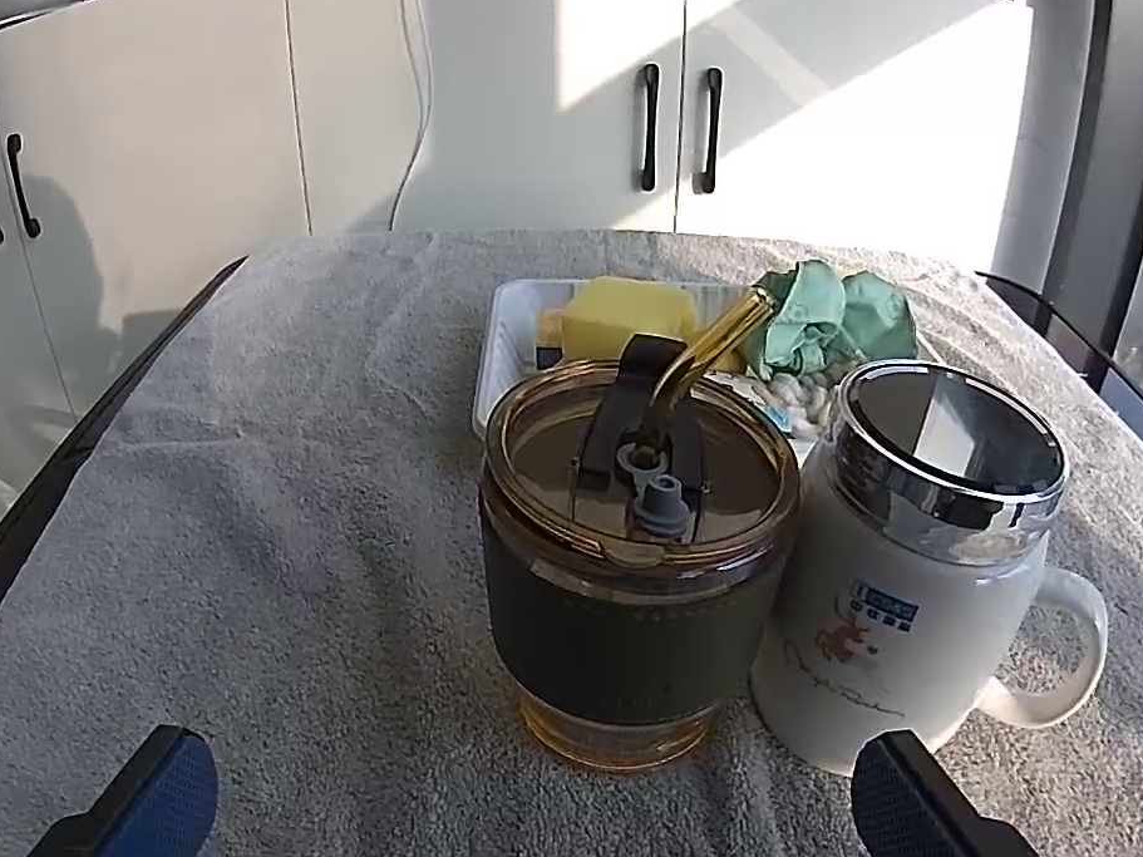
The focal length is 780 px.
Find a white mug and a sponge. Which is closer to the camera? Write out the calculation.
White mug: at (936, 481), depth ≈ 17.7 cm
Sponge: at (609, 305), depth ≈ 41.0 cm
Comparison: 17.7 < 41.0
Closer to the camera: white mug
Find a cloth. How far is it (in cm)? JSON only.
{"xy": [832, 316], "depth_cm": 36.2}
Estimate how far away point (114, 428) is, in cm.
42.4
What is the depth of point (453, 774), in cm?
24.8
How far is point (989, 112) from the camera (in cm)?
63.7
